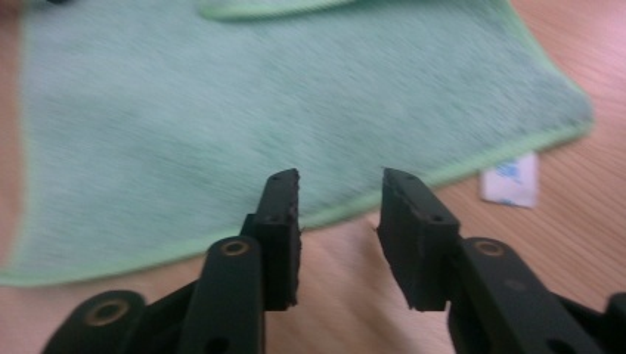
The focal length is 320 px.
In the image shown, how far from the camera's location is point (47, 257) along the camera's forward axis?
129 mm

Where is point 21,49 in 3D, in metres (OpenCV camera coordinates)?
(-0.164, -0.072, 0.180)

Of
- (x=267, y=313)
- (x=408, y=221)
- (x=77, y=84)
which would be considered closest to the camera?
(x=408, y=221)

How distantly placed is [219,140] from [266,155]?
24 mm

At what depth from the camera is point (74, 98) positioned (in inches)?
6.43

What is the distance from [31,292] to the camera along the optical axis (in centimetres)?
12.4

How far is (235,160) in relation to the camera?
14.3cm

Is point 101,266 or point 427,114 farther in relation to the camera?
point 427,114

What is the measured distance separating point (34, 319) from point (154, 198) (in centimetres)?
6.0

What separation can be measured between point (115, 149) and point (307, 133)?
3.55 inches

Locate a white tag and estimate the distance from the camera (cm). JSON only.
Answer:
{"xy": [510, 179], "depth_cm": 13.5}

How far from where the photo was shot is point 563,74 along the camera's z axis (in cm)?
15.7

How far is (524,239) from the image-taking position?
0.124 meters

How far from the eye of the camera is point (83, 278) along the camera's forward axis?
12.5cm

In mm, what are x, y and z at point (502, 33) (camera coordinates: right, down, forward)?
(102, -77, 170)

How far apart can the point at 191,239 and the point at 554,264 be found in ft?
0.462

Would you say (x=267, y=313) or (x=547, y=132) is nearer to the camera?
(x=267, y=313)

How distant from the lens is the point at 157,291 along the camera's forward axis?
0.400ft
